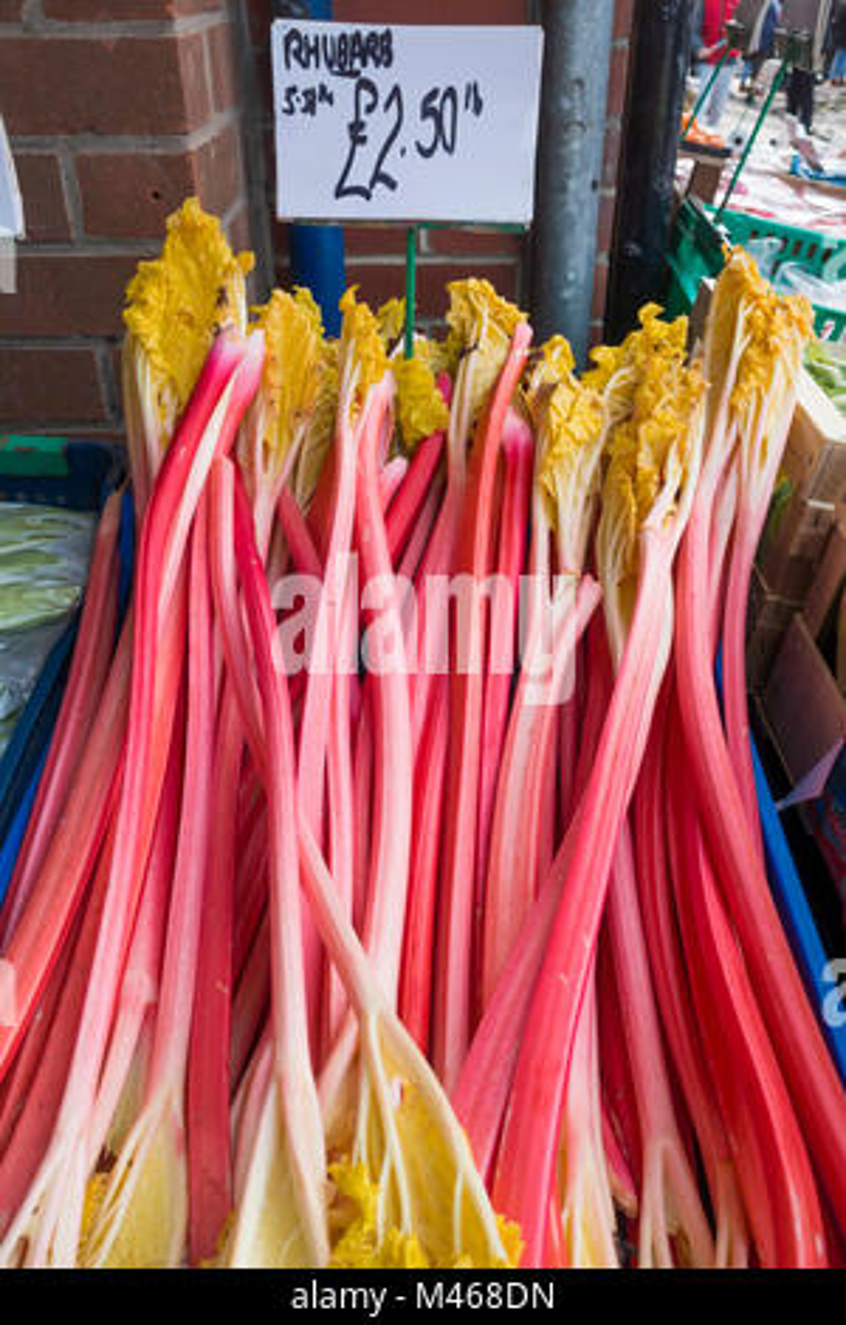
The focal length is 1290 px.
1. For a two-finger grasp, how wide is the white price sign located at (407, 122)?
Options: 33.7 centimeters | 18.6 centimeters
18.6 centimeters
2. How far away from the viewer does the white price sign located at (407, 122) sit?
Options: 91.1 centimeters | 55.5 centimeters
91.1 centimeters
